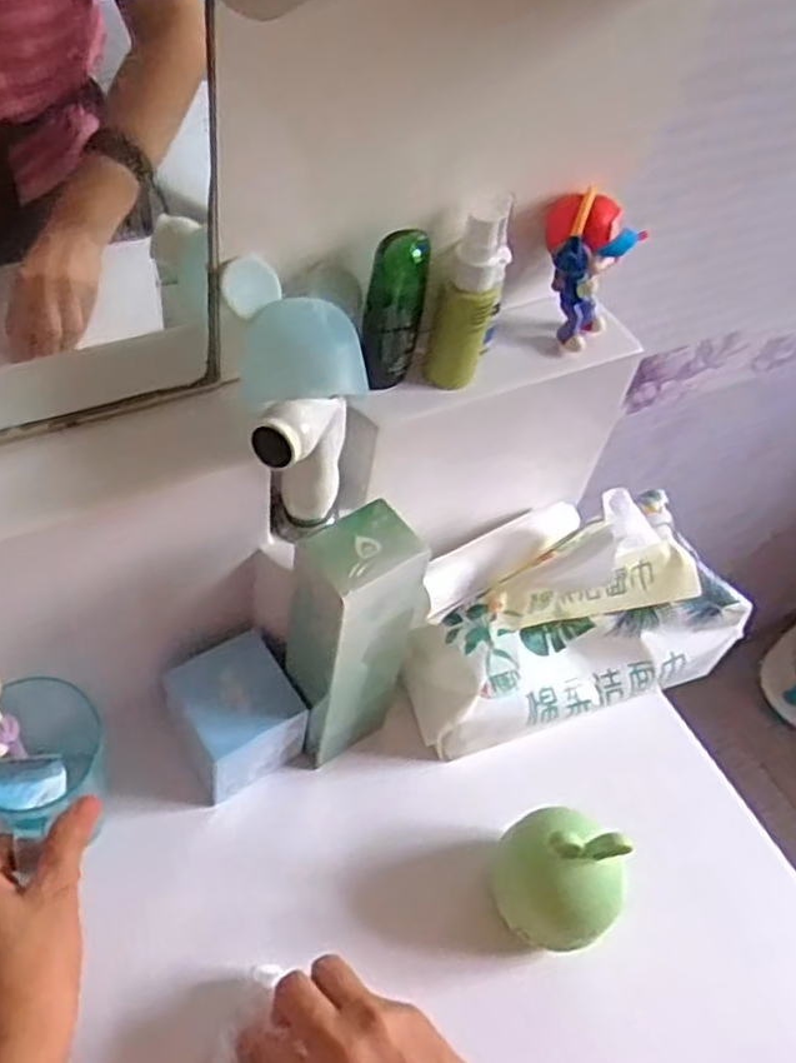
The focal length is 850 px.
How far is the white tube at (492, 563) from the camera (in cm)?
52.9
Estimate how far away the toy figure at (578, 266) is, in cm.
47.6
